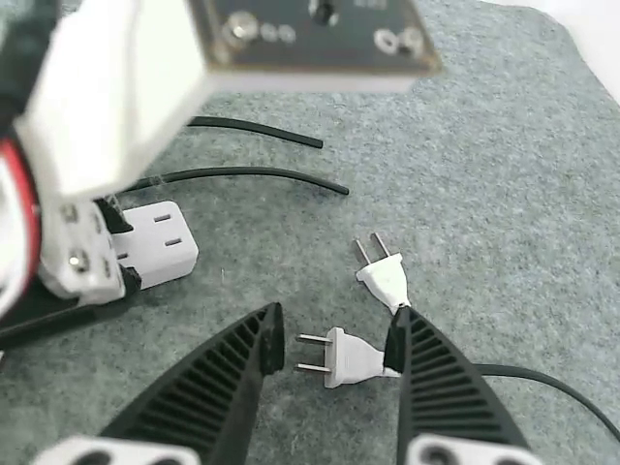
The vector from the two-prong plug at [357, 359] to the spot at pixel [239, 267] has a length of 2.7 inches.
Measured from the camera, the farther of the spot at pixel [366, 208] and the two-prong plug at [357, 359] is the spot at pixel [366, 208].
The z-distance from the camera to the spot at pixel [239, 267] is 8.2 inches.
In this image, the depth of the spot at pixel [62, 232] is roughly 3.4 inches.
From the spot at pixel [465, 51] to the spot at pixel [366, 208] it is 9.2 inches.
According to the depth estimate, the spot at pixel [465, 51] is 15.8 inches from the camera.
